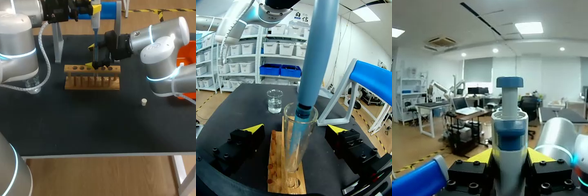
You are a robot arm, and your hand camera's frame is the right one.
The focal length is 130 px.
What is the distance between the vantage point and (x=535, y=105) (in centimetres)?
316.2

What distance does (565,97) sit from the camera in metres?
4.585

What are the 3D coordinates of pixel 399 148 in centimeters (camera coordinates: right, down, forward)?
(-189.1, 100.1, 214.8)

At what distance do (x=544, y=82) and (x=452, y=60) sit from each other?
166.60 inches

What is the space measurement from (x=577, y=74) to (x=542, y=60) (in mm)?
1538

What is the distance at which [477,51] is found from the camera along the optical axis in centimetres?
486.6

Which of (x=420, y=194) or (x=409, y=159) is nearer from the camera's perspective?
(x=420, y=194)

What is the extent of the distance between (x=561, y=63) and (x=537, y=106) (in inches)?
100.55

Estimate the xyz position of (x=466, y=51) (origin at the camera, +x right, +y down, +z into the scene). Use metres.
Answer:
(-0.921, -1.716, 4.711)

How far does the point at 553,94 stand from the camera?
4.759 metres

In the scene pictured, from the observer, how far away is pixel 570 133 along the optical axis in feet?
0.901

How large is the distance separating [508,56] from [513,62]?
36.5 centimetres

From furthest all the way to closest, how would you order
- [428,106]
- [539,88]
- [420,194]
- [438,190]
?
1. [539,88]
2. [428,106]
3. [438,190]
4. [420,194]

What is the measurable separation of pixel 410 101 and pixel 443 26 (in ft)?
9.099

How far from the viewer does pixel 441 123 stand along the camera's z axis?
401.3 cm

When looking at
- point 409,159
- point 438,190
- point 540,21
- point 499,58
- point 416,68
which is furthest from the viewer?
point 499,58

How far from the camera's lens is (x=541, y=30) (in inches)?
108.27

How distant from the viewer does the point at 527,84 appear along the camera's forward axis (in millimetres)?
5084

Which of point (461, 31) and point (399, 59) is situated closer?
point (461, 31)

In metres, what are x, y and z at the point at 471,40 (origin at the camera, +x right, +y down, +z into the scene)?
(-0.627, -1.785, 3.857)

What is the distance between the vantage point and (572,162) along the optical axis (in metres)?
0.234

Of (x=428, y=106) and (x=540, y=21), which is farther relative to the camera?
(x=428, y=106)

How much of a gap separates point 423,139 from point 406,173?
1342 millimetres
